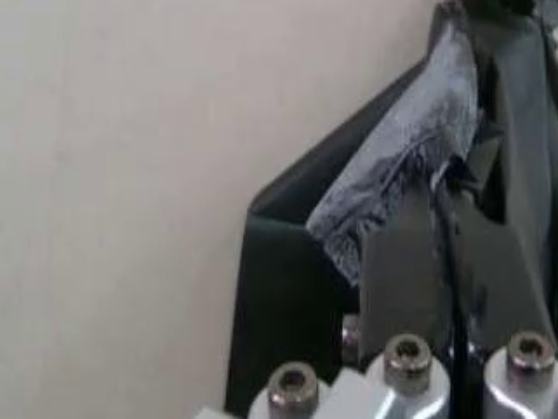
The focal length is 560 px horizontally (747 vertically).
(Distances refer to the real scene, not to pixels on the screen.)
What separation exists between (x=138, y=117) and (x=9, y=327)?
12.5cm

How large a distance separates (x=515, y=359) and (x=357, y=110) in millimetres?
293

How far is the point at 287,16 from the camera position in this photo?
345 mm

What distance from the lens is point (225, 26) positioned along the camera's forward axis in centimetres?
34.2

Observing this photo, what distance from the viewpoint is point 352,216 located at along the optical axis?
0.15m

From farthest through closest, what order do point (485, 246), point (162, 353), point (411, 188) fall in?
1. point (162, 353)
2. point (411, 188)
3. point (485, 246)

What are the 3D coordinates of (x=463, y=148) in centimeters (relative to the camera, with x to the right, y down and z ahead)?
(4.7, -1.2, 13.7)

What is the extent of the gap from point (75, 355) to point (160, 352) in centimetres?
5.1

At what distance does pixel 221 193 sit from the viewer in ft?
1.21

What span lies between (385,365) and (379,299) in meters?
0.02

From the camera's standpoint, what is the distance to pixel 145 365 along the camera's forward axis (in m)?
0.39

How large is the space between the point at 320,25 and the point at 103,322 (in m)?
0.20

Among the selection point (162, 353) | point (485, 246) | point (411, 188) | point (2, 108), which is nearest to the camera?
point (485, 246)

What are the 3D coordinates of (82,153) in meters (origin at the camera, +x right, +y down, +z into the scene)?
(-0.110, -0.024, 0.351)

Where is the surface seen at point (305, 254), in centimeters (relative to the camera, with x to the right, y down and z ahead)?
(1.8, 2.1, 35.9)

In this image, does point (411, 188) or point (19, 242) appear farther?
point (19, 242)

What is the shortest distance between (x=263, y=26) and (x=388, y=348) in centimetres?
27.7

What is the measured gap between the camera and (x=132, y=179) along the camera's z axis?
36.0 centimetres

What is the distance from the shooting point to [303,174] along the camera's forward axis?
35.8cm

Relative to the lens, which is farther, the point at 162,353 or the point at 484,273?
the point at 162,353

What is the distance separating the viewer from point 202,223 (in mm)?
373

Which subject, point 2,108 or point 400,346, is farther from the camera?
point 2,108

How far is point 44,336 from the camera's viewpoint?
0.38 m
